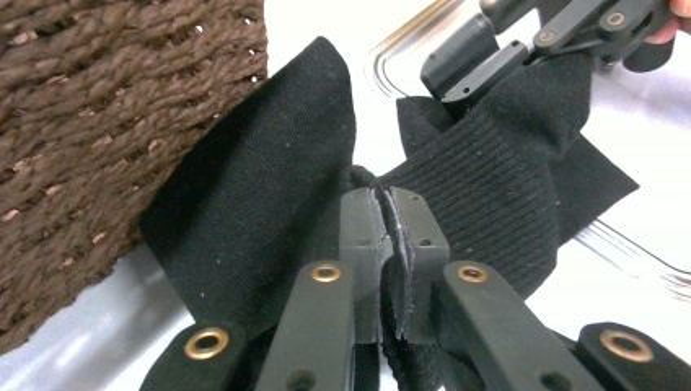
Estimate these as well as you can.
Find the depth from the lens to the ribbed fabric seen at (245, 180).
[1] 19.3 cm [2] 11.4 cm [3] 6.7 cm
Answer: [2] 11.4 cm
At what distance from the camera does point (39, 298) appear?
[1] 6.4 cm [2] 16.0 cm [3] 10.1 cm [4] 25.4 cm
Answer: [3] 10.1 cm
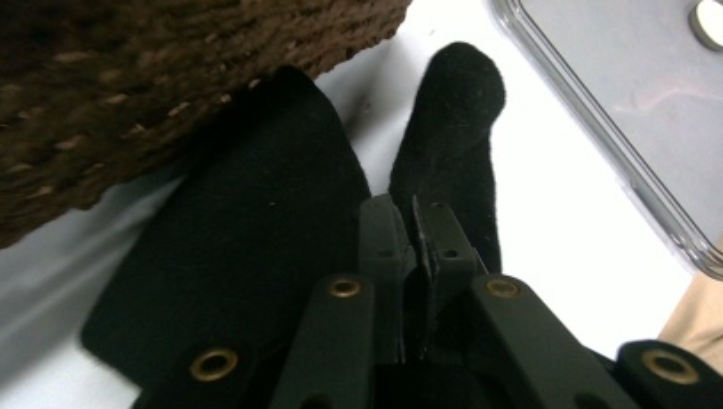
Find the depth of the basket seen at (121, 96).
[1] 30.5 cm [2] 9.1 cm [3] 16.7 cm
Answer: [2] 9.1 cm
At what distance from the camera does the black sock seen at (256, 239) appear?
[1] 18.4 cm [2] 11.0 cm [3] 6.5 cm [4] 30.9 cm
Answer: [2] 11.0 cm
